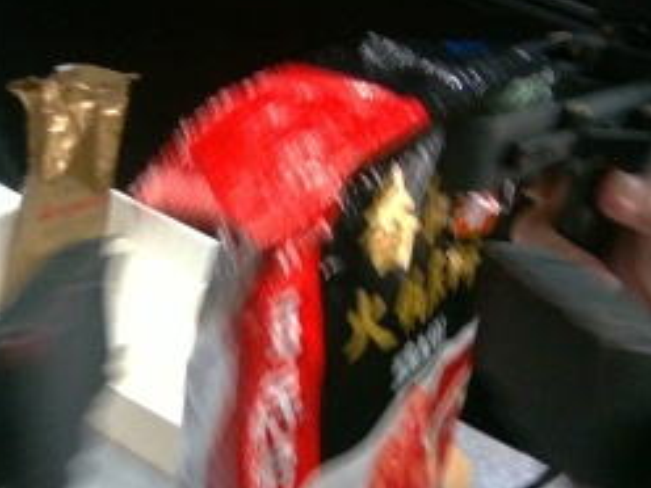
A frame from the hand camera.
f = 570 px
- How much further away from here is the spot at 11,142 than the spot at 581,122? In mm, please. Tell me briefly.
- Approximately 1069 millimetres.
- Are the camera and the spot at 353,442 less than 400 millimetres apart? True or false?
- true
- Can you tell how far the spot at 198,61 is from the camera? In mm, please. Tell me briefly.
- 1078 millimetres, roughly.
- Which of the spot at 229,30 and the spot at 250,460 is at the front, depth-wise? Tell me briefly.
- Going with the spot at 250,460.
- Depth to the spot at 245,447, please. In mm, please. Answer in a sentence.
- It's roughly 130 millimetres from the lens.
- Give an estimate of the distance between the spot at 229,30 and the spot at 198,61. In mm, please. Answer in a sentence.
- That's roughly 86 millimetres.
